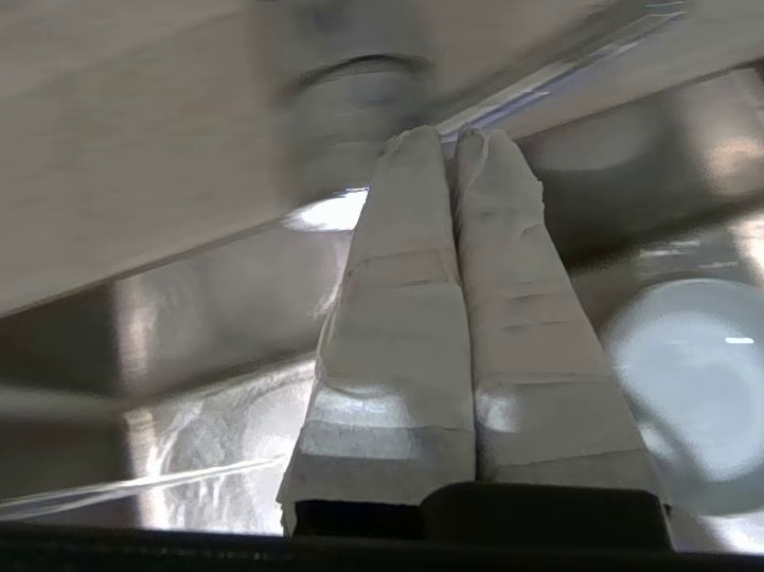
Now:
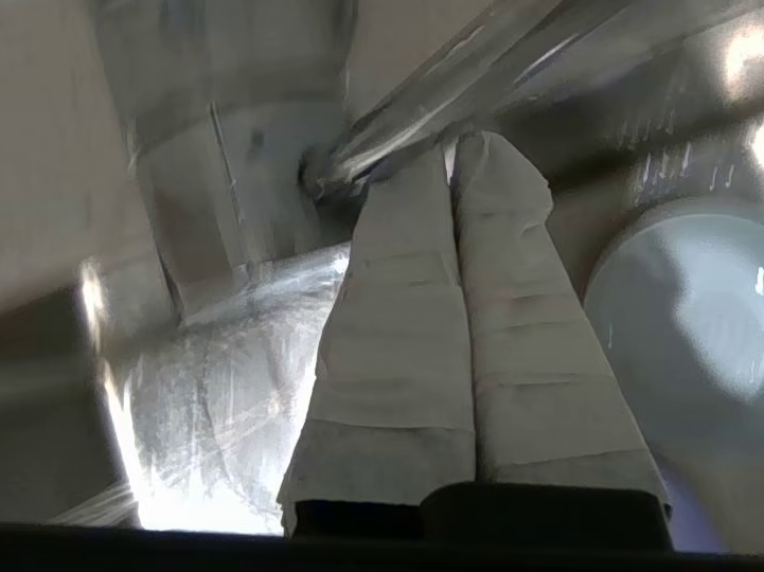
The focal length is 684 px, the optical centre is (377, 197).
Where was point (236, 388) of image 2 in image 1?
[260, 428]
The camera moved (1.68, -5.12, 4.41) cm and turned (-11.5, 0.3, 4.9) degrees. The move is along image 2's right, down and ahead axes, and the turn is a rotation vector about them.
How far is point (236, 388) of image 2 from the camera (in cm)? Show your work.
Match in image 1: (260, 428)
Lens distortion: small
Corrected for the turn = (260, 428) rotated by (11.5, -0.3, -4.9) degrees = (275, 292)
Parallax in y = 292 - 388 = -96 px
Pixels from centre = 292 - 197 = 95 px
Depth = (focal length · move down - pixels from centre · move ahead) / parallax = (684 · (-5.12) - 95 · 4.41) / (-96) = (-3502.08 - 418.95) / (-96) = -3921.03 / (-96) = 40.8 cm
